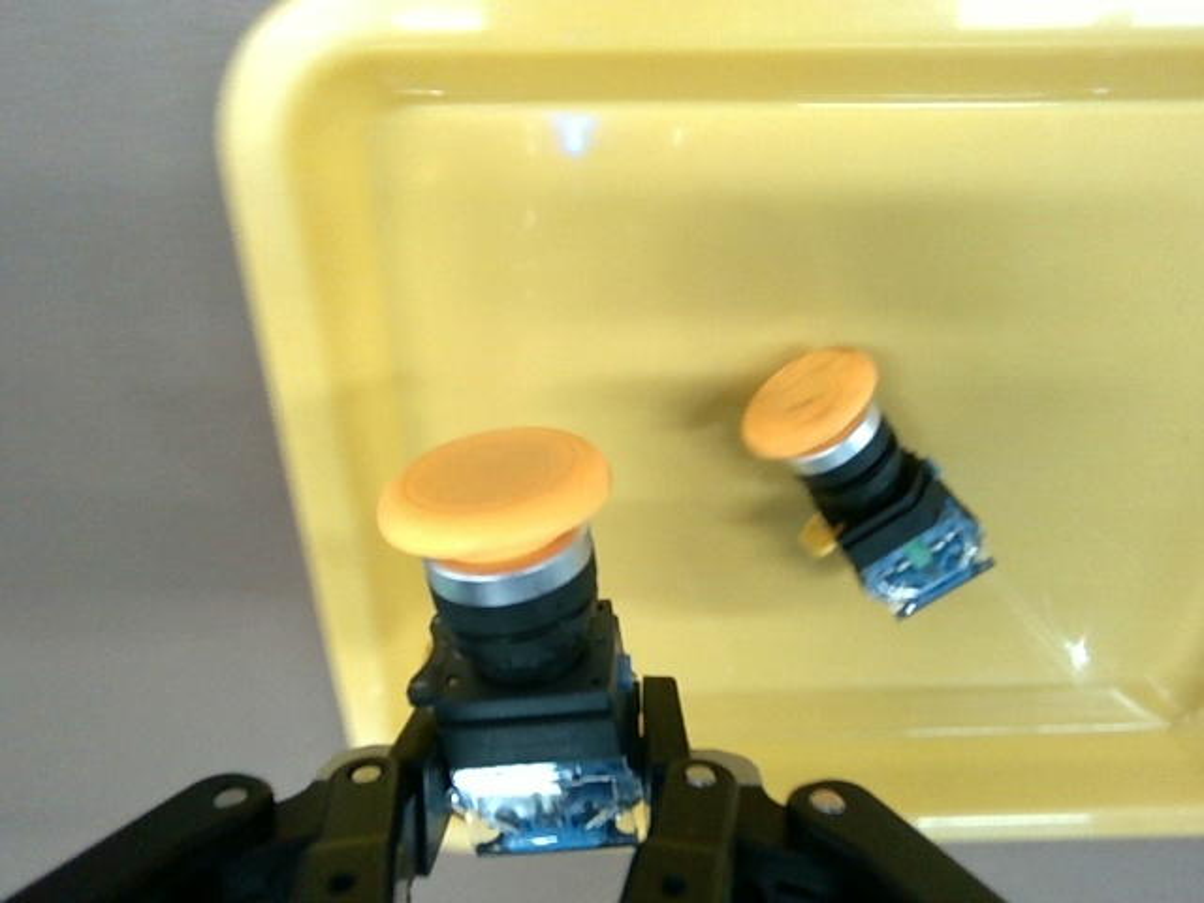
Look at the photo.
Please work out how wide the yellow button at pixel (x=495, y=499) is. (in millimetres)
Around 41 millimetres across.
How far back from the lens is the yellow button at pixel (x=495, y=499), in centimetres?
It's about 12.3 centimetres away.
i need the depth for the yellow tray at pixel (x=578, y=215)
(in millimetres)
It's roughly 195 millimetres from the lens.
